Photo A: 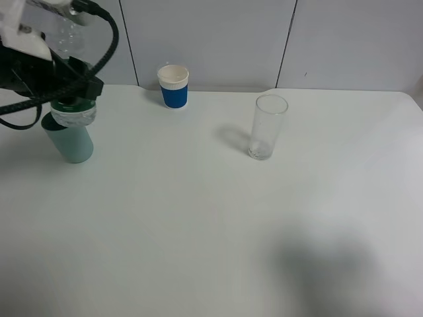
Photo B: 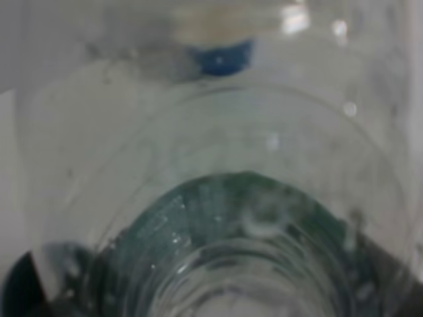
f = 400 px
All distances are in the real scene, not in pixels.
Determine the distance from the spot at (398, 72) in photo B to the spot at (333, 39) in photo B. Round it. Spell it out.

Eight centimetres

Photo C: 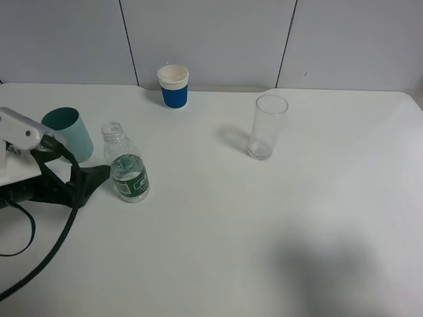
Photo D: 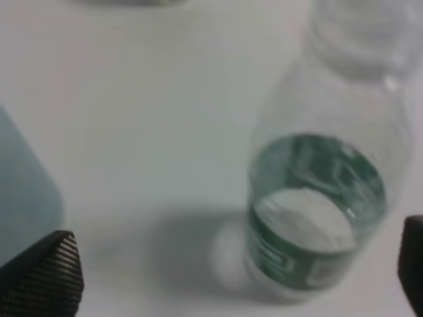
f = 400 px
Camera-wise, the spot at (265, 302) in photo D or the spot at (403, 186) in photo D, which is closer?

The spot at (265, 302) in photo D

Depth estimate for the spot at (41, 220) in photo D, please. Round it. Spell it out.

Twenty-five centimetres

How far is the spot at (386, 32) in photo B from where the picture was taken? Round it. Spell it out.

Forty-three centimetres

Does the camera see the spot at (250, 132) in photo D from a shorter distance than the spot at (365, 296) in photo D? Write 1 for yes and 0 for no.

0

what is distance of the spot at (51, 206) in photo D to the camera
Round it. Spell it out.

Twenty-five centimetres

